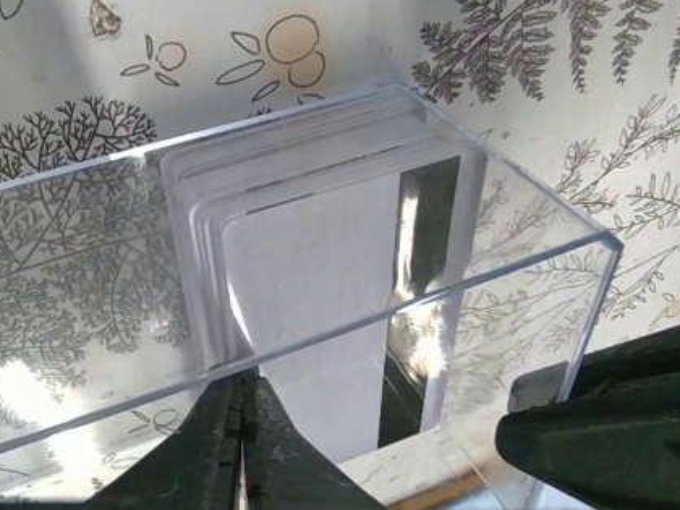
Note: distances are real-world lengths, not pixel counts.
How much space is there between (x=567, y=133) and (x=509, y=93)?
0.088 feet

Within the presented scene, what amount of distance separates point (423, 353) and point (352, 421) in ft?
0.079

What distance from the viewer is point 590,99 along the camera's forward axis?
0.188m

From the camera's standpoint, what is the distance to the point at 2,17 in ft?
0.362

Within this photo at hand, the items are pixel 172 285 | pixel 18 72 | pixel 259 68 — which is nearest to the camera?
pixel 18 72

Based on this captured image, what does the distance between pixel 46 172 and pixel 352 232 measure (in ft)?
0.197

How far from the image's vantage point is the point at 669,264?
258 mm

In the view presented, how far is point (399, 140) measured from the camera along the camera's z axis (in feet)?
0.460

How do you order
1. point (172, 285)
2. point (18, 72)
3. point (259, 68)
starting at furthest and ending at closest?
1. point (172, 285)
2. point (259, 68)
3. point (18, 72)

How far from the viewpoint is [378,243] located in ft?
0.457

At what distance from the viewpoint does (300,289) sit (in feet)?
0.449

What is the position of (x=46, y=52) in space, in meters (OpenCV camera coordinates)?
(-0.051, -0.035, 0.117)

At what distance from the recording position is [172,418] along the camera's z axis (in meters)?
0.184

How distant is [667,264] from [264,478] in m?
0.212

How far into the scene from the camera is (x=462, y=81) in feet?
0.540

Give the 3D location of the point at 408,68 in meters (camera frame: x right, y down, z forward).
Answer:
(0.014, -0.040, 0.155)

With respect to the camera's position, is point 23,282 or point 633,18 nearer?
point 23,282

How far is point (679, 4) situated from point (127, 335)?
0.510ft

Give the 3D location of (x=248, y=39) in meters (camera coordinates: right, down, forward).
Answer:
(-0.018, -0.041, 0.133)

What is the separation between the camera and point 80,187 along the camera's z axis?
134 mm

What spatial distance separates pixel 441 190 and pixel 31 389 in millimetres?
105

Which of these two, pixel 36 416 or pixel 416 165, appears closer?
pixel 416 165

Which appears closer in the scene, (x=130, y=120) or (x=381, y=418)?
(x=130, y=120)
